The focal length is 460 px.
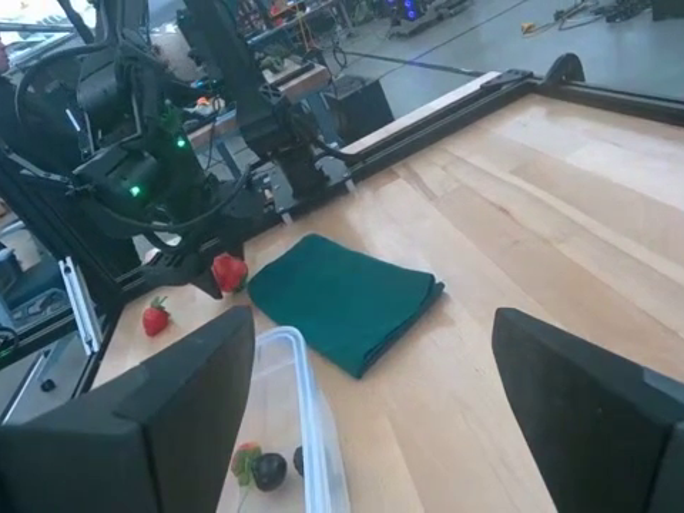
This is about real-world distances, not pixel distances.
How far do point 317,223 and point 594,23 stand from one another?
3.638m

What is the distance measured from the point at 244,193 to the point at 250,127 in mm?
156

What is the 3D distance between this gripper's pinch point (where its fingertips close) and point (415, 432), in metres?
0.223

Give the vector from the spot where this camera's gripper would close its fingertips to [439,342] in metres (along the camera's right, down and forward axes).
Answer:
(0.067, 0.050, 0.252)

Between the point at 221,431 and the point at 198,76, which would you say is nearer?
the point at 221,431

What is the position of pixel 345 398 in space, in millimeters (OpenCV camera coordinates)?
(3, 110, 358)

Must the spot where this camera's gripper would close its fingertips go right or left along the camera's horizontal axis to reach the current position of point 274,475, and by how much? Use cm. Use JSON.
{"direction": "left", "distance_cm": 5.5}

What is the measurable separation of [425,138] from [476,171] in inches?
6.24

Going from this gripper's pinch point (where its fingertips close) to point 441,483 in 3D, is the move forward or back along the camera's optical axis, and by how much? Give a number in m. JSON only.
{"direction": "forward", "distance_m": 0.160}

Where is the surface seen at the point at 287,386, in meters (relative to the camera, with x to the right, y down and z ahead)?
(-0.047, 0.111, 0.393)

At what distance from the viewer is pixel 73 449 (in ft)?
0.132

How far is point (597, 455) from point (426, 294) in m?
0.322

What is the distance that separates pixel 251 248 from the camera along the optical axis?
2.246ft

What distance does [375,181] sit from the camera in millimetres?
680

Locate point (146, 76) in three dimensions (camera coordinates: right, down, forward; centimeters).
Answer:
(-18.6, -17.1, 43.1)

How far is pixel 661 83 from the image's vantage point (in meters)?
2.214

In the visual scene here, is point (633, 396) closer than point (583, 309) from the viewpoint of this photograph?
Yes

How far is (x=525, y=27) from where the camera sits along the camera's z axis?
3731 millimetres

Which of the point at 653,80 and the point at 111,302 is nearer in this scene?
the point at 111,302

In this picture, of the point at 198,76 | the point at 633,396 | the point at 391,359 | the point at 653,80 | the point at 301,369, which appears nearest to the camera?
the point at 633,396

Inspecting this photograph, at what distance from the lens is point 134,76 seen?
0.426 m

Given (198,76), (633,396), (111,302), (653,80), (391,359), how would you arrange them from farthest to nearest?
1. (653,80)
2. (111,302)
3. (198,76)
4. (391,359)
5. (633,396)

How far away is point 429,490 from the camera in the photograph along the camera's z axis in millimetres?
269

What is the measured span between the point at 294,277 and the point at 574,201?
0.977 feet

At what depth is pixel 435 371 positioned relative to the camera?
13.42 inches

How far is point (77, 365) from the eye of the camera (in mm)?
619

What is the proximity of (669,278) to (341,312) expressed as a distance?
0.257 m
